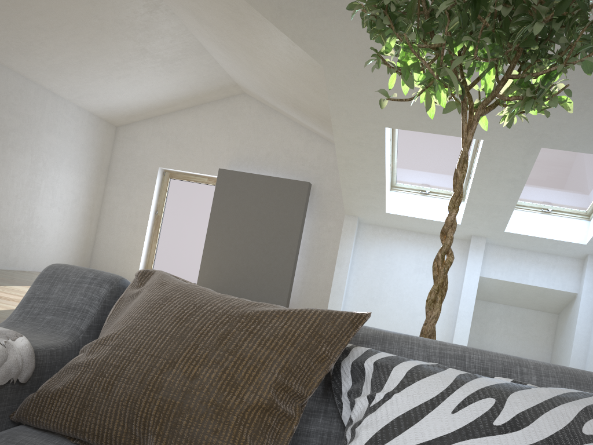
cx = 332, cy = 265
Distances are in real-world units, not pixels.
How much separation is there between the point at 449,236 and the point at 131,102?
8497 millimetres

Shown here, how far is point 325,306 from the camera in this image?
863cm

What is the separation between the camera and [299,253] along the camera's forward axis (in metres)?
8.75

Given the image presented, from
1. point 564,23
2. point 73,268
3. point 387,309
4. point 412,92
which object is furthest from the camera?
point 387,309

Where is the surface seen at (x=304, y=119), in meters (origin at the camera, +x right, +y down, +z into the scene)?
(-0.44, -2.32, 8.21)

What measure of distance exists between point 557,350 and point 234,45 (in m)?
6.18

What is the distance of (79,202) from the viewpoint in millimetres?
8867

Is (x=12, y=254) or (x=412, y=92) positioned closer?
(x=412, y=92)

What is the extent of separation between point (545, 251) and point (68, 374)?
7198 millimetres

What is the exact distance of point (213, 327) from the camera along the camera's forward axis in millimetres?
921

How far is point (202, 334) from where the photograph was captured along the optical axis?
2.98ft

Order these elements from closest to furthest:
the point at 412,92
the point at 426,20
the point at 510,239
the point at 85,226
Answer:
the point at 426,20
the point at 412,92
the point at 510,239
the point at 85,226

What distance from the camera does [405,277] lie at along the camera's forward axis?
298 inches

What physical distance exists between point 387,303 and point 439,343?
6.56m

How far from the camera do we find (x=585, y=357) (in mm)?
6933

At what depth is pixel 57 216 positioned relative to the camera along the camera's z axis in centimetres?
841

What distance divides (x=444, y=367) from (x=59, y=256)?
9065mm

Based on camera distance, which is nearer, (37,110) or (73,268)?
(73,268)

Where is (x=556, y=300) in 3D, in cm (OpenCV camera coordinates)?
(329, 52, 752)

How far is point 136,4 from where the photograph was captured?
6199mm

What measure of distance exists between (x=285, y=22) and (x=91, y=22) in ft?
10.5

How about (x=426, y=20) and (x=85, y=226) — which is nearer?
(x=426, y=20)

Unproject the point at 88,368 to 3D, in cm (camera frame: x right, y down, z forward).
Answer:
(-43, 18, 91)
